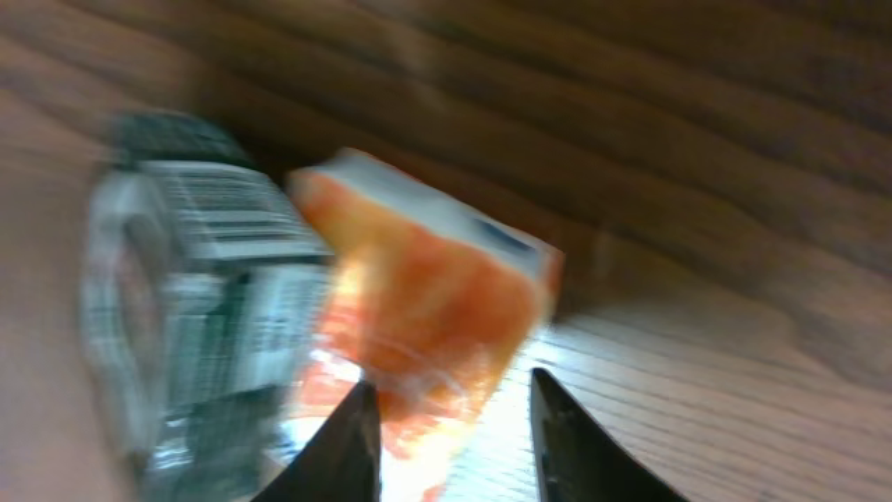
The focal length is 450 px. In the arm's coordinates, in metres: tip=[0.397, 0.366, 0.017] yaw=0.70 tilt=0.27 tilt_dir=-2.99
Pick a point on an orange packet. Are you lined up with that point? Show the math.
Orange packet: pixel (424, 301)
Spot straight below the gripper: (441, 415)
Gap right in the image ≈ -0.003 m
Gap up in the image ≈ 0.027 m
Image right, in the arm's axes = (cos(yaw), sin(yaw)) = (cos(0.70), sin(0.70)) = (0.765, 0.644)
Image up, in the arm's axes = (-sin(yaw), cos(yaw)) = (-0.644, 0.765)
Move = gap right × image right + gap up × image up = -0.003 × (0.765, 0.644) + 0.027 × (-0.644, 0.765) = (-0.020, 0.019) m
Target = tip + move = (0.397, 0.366) + (-0.020, 0.019) = (0.377, 0.385) m
Length of the move = √((-0.020)² + 0.019²) = 0.028 m
Lined up (within 0.02 m)? 0.028 ≥ 0.02, so no
